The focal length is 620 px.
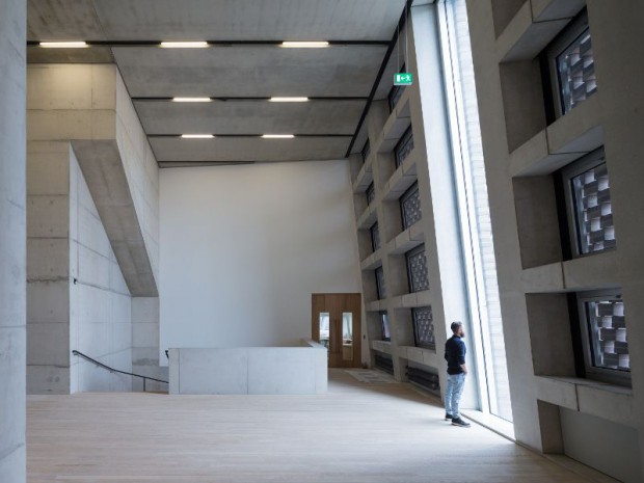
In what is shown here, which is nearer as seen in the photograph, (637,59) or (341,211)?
(637,59)

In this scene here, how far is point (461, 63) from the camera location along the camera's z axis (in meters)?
10.8

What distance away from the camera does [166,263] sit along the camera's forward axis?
2020 cm

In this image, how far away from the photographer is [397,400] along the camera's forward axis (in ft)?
39.0

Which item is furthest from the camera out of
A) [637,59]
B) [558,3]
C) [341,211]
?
[341,211]

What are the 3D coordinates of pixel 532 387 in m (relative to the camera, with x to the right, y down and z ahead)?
(2.48, 1.72, 7.32)

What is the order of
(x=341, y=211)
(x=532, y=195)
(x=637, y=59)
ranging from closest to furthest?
(x=637, y=59), (x=532, y=195), (x=341, y=211)

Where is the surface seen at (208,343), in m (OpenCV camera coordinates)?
(-3.64, 3.26, 19.91)

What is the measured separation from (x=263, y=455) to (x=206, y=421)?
267 centimetres

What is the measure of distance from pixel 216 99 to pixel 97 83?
2.83 meters

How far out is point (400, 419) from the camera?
32.0 feet

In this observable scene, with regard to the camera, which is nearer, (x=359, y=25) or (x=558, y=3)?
(x=558, y=3)

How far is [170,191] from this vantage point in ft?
67.6

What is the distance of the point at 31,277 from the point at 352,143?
9804mm

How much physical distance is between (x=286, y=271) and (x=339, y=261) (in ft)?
5.81

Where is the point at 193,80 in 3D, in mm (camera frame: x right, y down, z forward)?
(-2910, -3653, 14102)

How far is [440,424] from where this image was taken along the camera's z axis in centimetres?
927

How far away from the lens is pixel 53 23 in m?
11.7

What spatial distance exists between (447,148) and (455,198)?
0.91 m

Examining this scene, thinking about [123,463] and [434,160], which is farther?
[434,160]

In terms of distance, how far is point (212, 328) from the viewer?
19969mm

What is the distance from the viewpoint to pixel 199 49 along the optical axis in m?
12.6

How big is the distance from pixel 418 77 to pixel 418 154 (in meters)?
1.41
